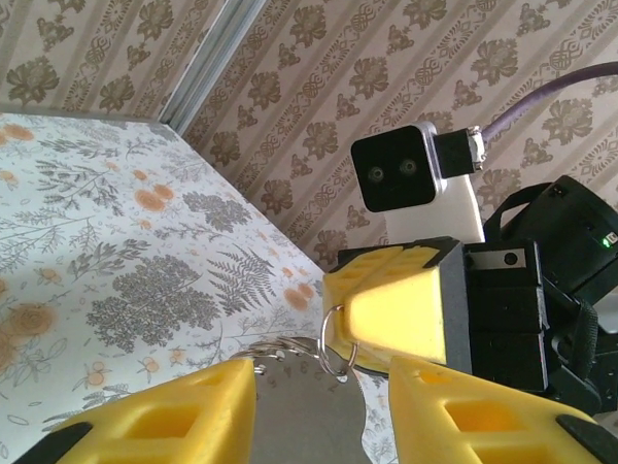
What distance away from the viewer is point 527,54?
0.587 metres

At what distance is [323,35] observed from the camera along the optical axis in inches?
26.92

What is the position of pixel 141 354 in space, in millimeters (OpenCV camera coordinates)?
(-145, 106, 349)

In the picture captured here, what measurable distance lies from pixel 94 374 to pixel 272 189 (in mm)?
510

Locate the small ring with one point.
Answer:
[335, 341]

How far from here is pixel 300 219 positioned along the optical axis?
2.507 feet

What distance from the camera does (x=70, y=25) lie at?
0.509 m

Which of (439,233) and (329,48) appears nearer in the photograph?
(439,233)

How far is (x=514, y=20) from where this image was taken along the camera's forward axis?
0.584 metres

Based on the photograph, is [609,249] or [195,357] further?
[195,357]

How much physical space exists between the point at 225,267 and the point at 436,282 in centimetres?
41.1

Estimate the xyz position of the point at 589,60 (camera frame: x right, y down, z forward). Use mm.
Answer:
(404, -247, 563)

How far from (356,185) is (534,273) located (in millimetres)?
543

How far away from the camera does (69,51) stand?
1.746ft

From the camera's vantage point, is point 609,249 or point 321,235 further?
point 321,235

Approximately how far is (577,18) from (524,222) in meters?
0.499

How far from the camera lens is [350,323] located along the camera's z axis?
13.3 centimetres

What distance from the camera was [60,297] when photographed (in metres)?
0.341
